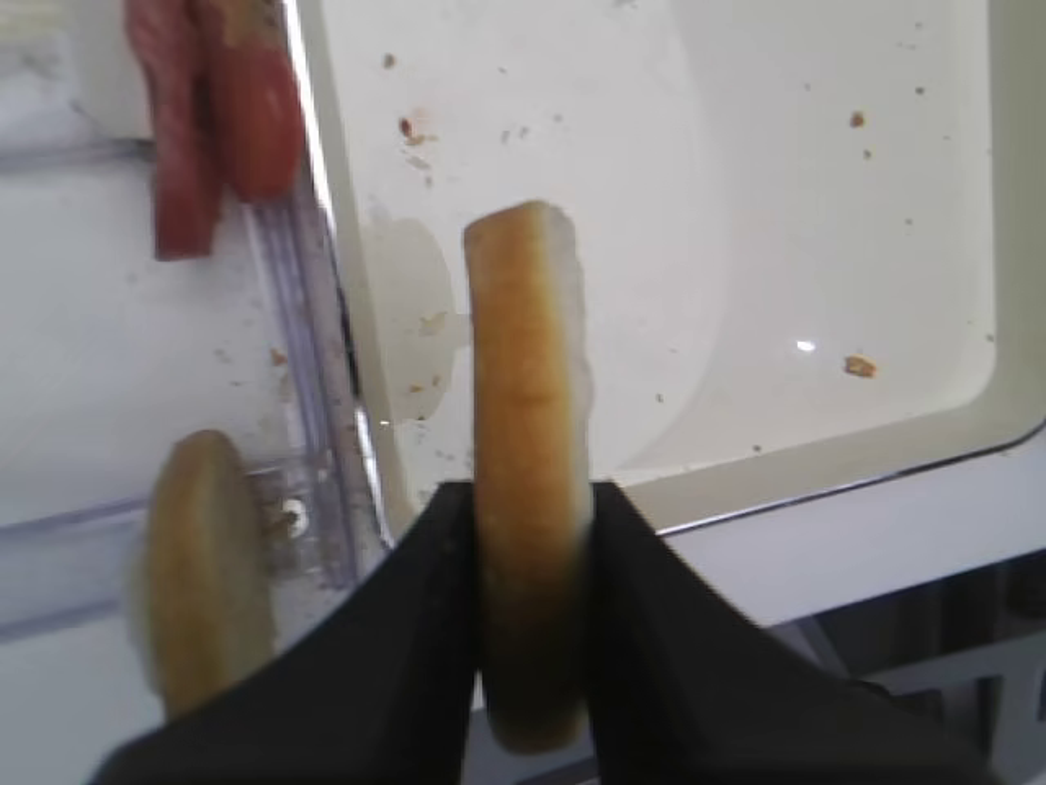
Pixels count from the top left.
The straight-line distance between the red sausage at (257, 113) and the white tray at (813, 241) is 19.1 cm.
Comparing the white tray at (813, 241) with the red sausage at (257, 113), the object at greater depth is the white tray.
